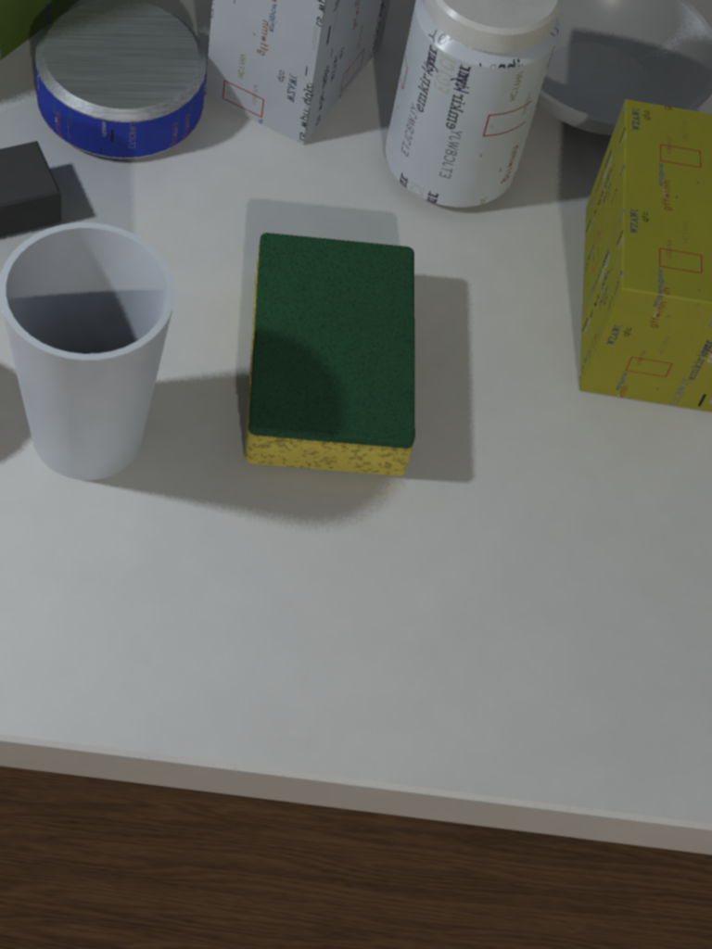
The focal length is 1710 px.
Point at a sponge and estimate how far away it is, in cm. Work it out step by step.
Position in the image: (332, 356)
Edge pixels: (251, 349), (413, 359)
Span in pixels = √((413 − 251)² + (359 − 349)²) = 162 px
Physical span ≈ 7.4 cm
Distance = focal length × physical span / span in pixels = 1710 × 7.4 / 162 = 78.1 cm
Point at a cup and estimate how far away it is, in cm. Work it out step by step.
Position in the image: (86, 313)
Edge pixels: (15, 367), (167, 331)
Span in pixels = √((167 − 15)² + (367 − 331)²) = 156 px
Physical span ≈ 6.6 cm
Distance = focal length × physical span / span in pixels = 1710 × 6.6 / 156 = 72.3 cm
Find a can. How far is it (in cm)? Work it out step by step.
Position in the image: (120, 78)
Edge pixels: (36, 79), (205, 79)
Span in pixels = 205 − 36 = 169 px
Physical span ≈ 8.3 cm
Distance = focal length × physical span / span in pixels = 1710 × 8.3 / 169 = 84.0 cm
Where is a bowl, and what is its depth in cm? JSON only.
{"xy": [626, 60], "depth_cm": 94.5}
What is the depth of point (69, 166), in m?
0.857
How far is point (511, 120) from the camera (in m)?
0.823
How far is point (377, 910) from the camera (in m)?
1.344
